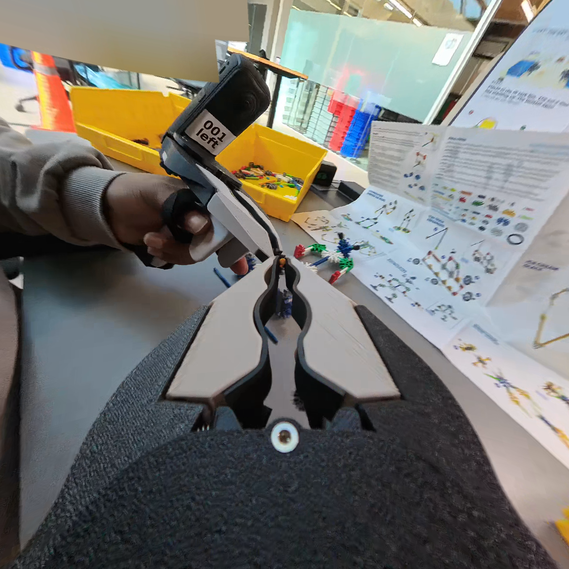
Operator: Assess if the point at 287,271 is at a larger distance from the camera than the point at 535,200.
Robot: No.
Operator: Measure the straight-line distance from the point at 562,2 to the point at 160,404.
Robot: The actual distance between the point at 562,2 and the point at 160,404 is close to 729mm.
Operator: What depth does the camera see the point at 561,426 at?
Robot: Seen from the camera, the point at 561,426 lies at a depth of 293mm.
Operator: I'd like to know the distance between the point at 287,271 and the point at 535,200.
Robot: The estimated distance from the point at 535,200 to the point at 287,271 is 423mm.
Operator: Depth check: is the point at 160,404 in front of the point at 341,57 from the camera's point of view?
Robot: Yes.
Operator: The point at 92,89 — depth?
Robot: In camera coordinates, the point at 92,89 has a depth of 457mm.
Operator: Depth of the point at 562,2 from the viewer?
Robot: Looking through the camera, the point at 562,2 is about 371mm away.
